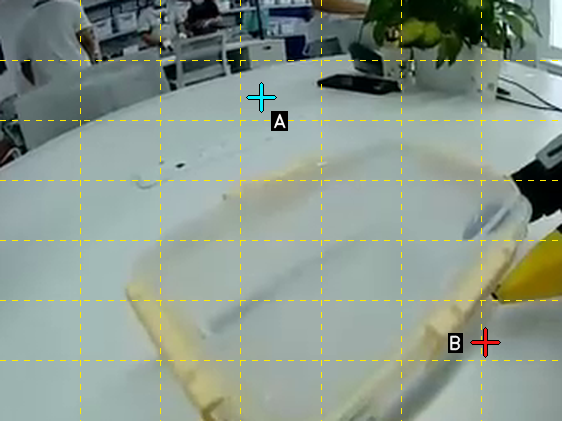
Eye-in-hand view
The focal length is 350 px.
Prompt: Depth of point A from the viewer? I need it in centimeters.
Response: ~66.4 centimetres

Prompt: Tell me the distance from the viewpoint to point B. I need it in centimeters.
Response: ~15.6 centimetres

